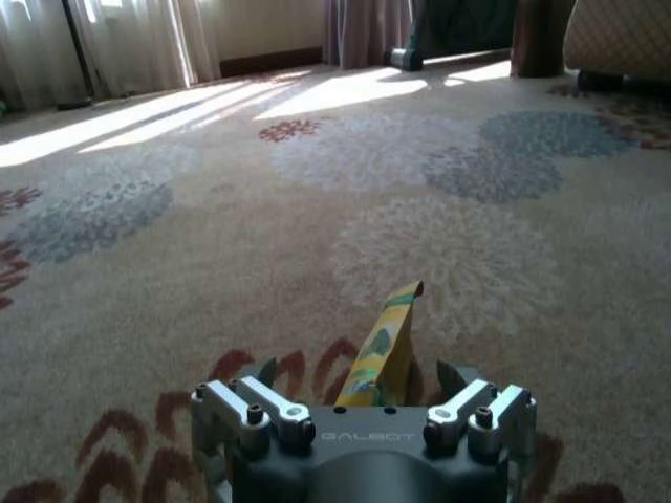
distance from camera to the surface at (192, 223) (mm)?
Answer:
671
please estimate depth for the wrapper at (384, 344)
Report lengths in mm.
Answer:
313
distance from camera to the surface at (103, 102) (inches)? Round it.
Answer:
81
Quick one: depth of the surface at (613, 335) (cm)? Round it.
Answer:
37
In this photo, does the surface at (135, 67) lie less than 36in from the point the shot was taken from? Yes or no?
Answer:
no
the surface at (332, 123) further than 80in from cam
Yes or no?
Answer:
no
